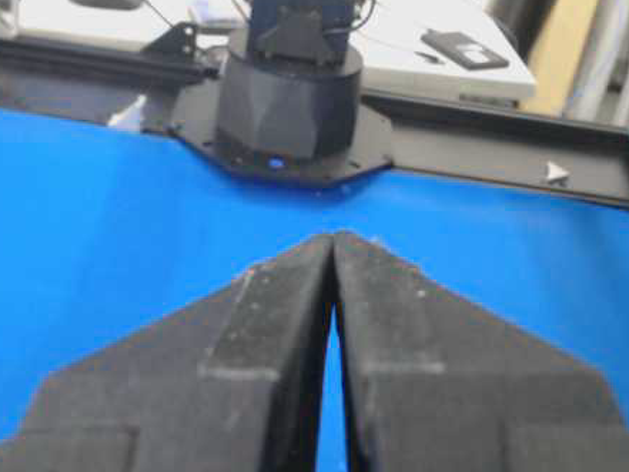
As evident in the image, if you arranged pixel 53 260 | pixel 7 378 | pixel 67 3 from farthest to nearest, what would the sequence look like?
1. pixel 67 3
2. pixel 53 260
3. pixel 7 378

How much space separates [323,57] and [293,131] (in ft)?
0.22

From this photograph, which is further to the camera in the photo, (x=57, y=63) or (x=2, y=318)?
(x=57, y=63)

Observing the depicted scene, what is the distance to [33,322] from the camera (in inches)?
22.99

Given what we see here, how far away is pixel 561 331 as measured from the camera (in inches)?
25.79

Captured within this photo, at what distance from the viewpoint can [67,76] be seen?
92.3 cm

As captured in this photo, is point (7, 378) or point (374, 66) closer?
point (7, 378)

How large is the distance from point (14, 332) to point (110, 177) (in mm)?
207

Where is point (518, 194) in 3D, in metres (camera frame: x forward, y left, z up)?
(0.830, -0.184, 0.037)

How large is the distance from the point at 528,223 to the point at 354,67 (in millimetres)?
199

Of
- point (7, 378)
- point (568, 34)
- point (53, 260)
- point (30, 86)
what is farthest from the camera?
point (568, 34)

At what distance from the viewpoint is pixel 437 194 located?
80.7cm

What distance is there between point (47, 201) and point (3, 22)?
0.41 meters

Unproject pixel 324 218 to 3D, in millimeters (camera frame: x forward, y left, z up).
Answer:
(743, -8, 14)

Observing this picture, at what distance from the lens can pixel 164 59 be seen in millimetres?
980

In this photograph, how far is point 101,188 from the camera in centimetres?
73.3

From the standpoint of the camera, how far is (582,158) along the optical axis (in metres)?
0.93

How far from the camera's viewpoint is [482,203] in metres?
0.80

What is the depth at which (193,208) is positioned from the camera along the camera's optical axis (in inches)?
28.56

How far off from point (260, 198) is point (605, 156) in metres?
0.40

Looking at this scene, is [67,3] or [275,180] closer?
[275,180]

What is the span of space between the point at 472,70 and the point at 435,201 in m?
0.44

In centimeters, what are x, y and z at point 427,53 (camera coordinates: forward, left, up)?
(120.6, -14.7, 23.9)
